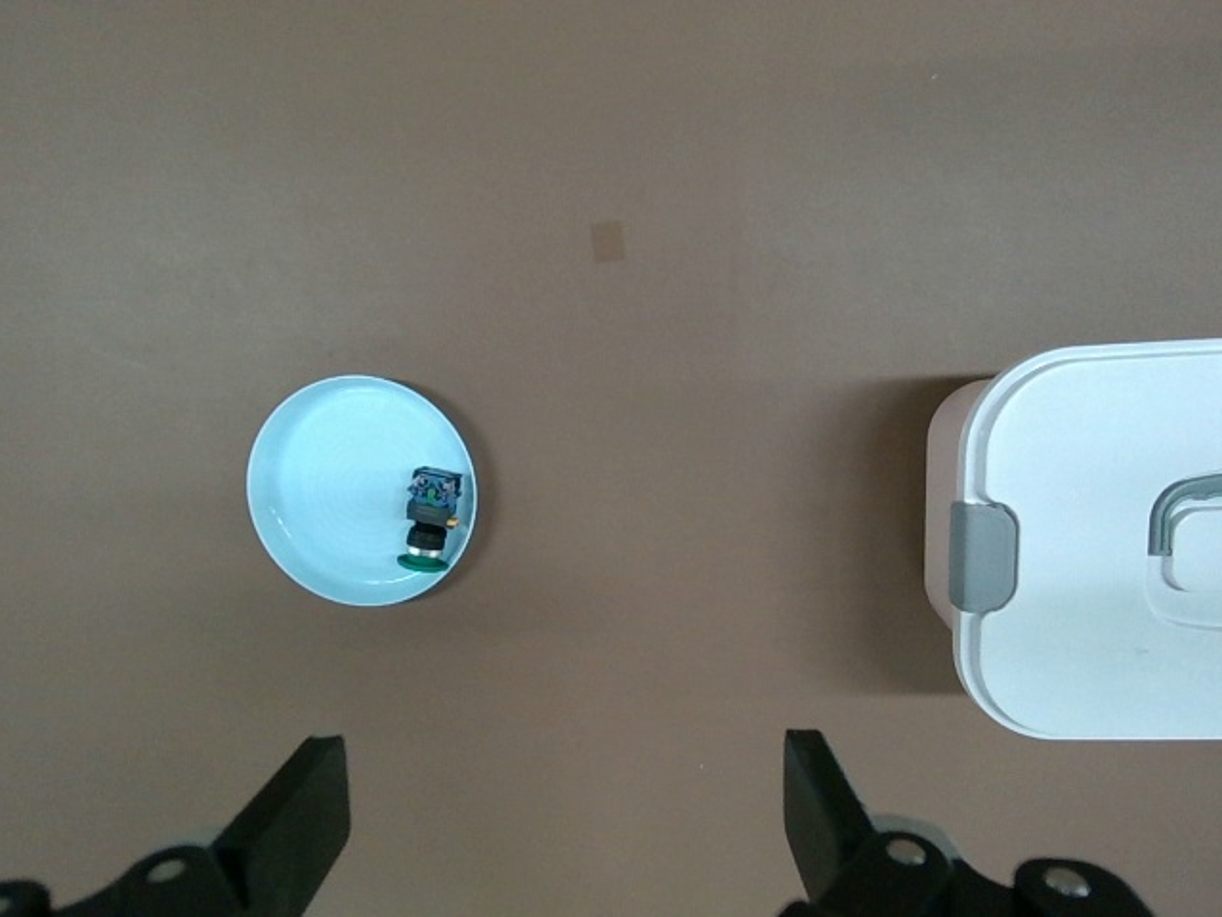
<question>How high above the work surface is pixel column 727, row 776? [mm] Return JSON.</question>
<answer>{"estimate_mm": 0}</answer>
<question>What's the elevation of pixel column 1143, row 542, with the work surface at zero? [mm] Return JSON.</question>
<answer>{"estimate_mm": 157}</answer>
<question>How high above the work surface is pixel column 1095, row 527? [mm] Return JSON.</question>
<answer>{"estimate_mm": 157}</answer>
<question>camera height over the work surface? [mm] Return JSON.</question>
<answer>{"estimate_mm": 586}</answer>
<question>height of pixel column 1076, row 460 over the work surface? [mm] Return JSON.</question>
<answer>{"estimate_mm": 156}</answer>
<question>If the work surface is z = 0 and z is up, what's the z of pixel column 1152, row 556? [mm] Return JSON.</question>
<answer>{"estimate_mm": 157}</answer>
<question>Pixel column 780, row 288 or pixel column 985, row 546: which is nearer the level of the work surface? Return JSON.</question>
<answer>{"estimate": "pixel column 780, row 288"}</answer>
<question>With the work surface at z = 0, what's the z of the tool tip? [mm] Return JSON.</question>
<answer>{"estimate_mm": 432}</answer>
